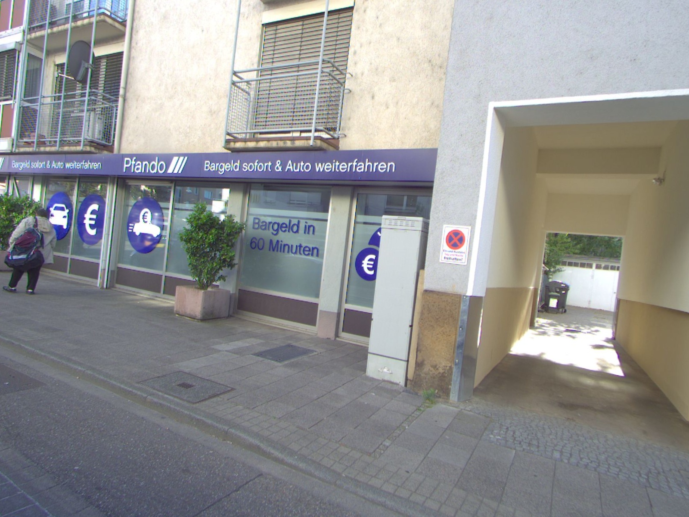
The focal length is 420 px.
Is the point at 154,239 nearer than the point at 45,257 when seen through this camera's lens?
No

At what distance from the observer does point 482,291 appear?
4.68 meters

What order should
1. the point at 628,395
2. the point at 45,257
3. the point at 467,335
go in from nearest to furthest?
the point at 467,335 → the point at 628,395 → the point at 45,257

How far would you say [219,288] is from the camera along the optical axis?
8132mm

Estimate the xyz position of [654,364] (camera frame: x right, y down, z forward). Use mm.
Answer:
(5261, 1740, 7193)

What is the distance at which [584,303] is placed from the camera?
1033 inches

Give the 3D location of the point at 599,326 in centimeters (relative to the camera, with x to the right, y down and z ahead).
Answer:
(990, 256, 1646)

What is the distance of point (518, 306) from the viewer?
8.69 m

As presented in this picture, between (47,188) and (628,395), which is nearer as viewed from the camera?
(628,395)

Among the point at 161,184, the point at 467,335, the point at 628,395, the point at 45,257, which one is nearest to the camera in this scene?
the point at 467,335

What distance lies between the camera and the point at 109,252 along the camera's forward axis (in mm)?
9600

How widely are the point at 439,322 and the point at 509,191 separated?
97.9 inches

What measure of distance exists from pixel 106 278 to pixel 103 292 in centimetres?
49

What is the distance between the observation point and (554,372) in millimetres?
6731

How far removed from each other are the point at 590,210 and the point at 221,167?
36.5 feet

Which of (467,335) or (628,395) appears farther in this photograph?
(628,395)

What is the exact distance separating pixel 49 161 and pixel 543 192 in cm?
1241

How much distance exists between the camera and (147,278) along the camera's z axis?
9179 millimetres

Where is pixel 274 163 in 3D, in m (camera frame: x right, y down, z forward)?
(-1.15, -1.50, 7.04)

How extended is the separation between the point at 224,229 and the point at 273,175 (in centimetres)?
136

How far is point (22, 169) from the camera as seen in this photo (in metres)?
10.7

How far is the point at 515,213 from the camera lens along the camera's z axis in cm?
690

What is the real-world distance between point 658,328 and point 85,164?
38.6ft
